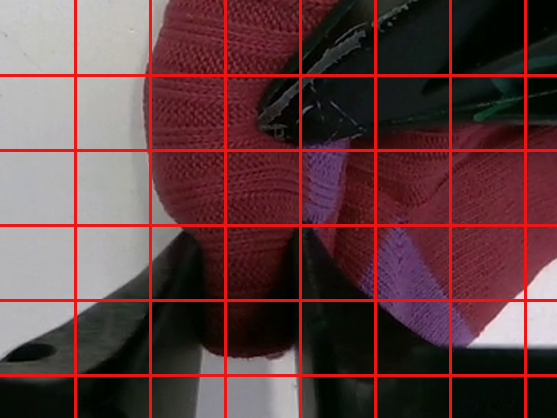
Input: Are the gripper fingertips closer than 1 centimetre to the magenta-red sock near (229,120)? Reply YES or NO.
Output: NO
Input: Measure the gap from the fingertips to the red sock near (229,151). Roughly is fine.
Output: 3 centimetres
